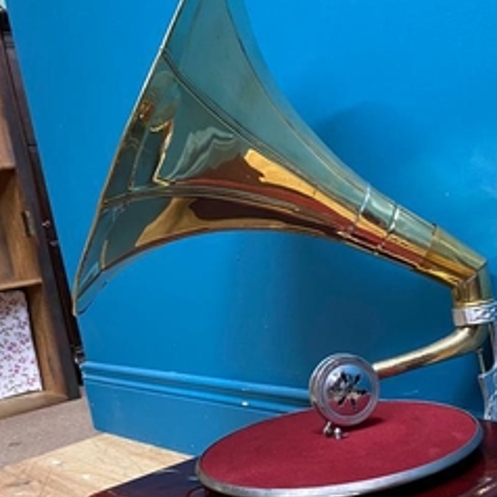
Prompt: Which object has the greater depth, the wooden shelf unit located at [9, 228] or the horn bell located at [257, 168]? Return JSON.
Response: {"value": "wooden shelf unit"}

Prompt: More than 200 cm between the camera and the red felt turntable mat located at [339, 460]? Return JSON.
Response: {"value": false}

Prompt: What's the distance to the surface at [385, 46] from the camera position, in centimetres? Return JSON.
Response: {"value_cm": 133.9}

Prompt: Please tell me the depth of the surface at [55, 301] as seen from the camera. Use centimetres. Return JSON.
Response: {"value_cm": 296.7}

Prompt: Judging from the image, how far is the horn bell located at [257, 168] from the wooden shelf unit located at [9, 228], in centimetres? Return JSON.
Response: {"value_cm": 197.4}

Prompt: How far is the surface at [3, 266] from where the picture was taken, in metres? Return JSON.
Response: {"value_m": 3.008}

